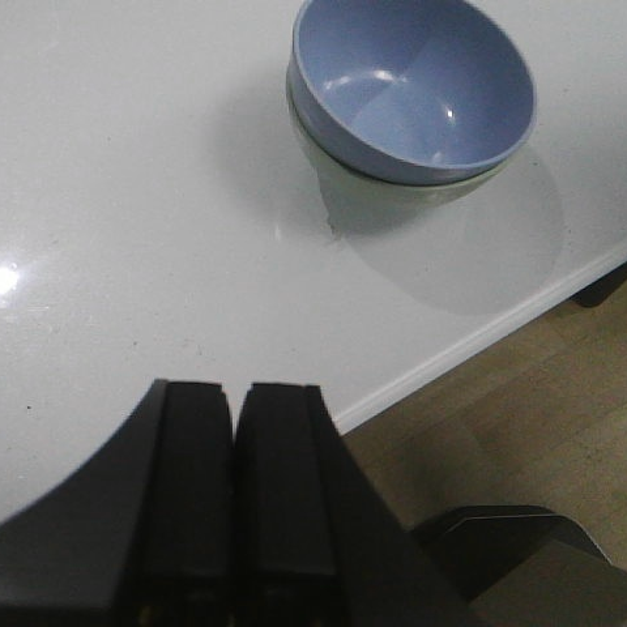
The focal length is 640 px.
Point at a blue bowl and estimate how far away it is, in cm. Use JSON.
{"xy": [412, 90], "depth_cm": 39.2}
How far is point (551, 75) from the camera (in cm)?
42.6
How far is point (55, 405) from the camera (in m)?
0.331
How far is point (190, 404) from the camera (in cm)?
10.7
